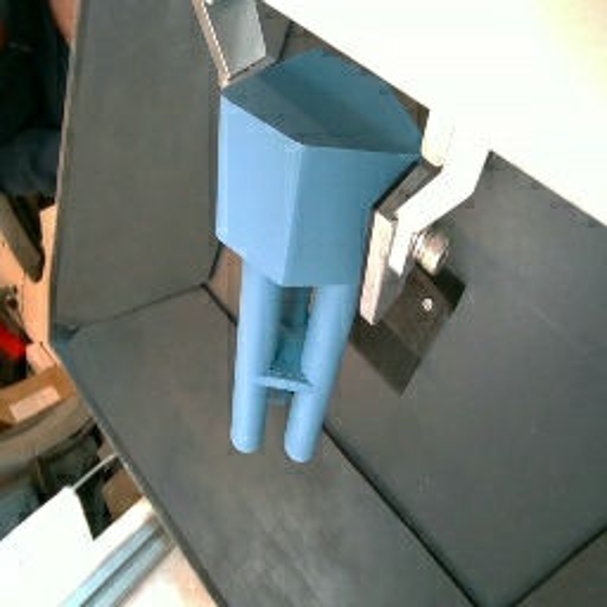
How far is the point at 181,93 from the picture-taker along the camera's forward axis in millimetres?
439

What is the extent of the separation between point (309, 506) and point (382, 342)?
18.9 centimetres

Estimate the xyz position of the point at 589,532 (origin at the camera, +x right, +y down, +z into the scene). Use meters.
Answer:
(0.291, 0.171, 0.366)

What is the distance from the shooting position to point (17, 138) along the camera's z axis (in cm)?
68.0

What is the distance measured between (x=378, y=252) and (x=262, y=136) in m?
0.047

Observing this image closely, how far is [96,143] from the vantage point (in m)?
0.453

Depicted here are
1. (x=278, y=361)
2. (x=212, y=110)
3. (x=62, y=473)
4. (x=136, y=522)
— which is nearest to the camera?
(x=278, y=361)

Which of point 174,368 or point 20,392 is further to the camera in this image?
point 20,392

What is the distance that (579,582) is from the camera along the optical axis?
361 mm

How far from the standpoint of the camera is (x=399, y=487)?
0.467 meters

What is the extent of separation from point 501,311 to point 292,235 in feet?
1.052

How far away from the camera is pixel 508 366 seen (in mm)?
376

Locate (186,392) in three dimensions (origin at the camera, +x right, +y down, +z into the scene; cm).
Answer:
(-15.8, 9.5, 52.7)

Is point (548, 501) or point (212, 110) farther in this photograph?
point (212, 110)

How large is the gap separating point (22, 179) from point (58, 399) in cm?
184.9

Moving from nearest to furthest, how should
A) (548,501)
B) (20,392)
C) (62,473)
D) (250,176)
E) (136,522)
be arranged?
(250,176)
(548,501)
(136,522)
(62,473)
(20,392)

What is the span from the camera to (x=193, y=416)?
517mm

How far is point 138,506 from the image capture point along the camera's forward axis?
53.3cm

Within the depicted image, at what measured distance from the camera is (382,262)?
4.70 inches

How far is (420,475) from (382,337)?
14.1 cm

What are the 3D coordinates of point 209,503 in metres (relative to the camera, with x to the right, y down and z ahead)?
(-0.114, 0.197, 0.483)

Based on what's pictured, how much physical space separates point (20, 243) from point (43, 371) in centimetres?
156.0

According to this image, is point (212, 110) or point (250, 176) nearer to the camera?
point (250, 176)
